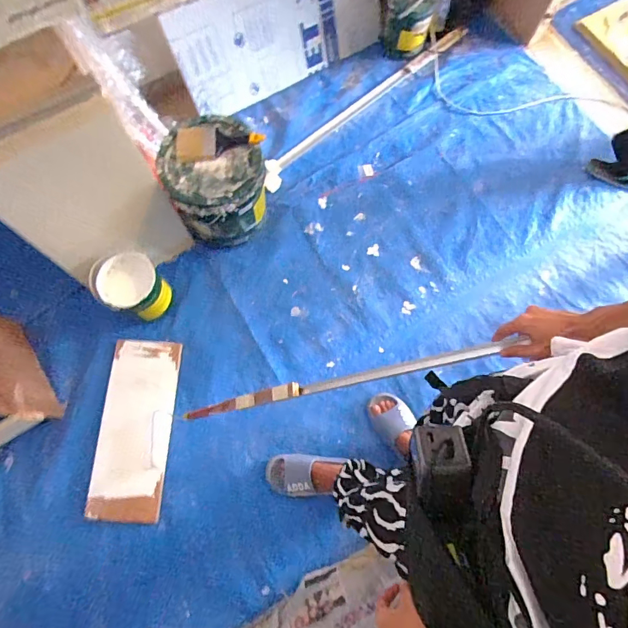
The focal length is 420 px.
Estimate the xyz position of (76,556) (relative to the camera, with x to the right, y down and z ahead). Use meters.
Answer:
(-0.765, 0.783, 1.350)

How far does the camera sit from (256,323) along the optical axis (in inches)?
56.73

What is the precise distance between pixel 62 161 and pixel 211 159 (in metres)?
0.387

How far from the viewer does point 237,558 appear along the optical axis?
1266 millimetres

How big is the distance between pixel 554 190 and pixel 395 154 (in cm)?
63.3

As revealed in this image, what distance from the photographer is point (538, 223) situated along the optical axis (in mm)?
1583

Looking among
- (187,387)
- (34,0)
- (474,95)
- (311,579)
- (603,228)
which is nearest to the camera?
(34,0)

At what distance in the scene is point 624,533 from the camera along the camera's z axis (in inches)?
8.63

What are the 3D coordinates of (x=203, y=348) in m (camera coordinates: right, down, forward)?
(-0.374, 0.116, 1.423)

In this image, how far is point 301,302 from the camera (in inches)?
57.66

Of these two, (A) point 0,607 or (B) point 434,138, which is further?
(B) point 434,138

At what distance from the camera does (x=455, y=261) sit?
1519mm

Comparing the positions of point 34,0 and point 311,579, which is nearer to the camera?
point 34,0

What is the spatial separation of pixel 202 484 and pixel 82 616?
0.502 meters

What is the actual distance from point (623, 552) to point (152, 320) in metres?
1.399

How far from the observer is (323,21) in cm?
164.6

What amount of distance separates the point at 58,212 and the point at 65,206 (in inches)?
1.04

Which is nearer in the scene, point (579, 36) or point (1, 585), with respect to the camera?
point (1, 585)

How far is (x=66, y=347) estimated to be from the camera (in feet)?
4.491

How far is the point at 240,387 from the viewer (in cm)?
139.8

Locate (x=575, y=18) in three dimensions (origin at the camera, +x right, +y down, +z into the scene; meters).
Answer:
(1.163, -1.313, 1.862)

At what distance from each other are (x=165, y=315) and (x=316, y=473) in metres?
0.716

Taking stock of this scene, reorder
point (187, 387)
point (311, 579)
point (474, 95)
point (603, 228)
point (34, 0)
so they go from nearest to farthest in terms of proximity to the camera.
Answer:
point (34, 0)
point (311, 579)
point (187, 387)
point (603, 228)
point (474, 95)
